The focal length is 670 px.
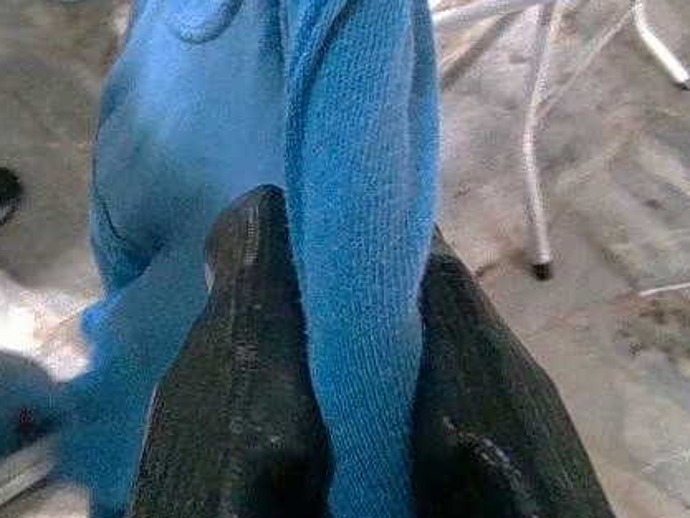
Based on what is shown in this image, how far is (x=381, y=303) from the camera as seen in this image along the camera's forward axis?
0.203 feet

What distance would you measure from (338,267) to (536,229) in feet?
3.123

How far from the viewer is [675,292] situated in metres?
1.073

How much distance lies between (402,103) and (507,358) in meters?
0.025

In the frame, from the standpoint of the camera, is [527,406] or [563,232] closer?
[527,406]

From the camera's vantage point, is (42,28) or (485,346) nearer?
(485,346)

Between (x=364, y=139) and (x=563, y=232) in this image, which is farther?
(x=563, y=232)

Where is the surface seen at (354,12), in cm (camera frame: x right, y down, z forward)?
(0.1, -2.3, 6.2)

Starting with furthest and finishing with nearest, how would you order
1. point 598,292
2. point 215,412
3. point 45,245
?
point 598,292
point 45,245
point 215,412

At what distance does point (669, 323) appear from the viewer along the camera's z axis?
3.468 ft

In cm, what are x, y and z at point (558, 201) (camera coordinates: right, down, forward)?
(32.3, -9.0, 105.3)

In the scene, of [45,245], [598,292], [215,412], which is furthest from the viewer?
[598,292]

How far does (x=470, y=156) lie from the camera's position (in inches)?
40.50

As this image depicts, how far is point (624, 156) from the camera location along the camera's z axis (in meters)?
1.108

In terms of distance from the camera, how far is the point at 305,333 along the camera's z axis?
6.4 cm

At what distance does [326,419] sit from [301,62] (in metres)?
0.033

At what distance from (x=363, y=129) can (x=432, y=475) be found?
31mm

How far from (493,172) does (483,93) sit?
134 mm

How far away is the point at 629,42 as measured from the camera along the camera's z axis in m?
1.171

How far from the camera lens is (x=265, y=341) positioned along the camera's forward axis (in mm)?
61

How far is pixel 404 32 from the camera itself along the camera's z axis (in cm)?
6.3

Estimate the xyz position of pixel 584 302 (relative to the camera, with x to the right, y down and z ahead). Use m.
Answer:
(0.348, 0.061, 1.026)

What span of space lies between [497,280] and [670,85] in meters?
0.502
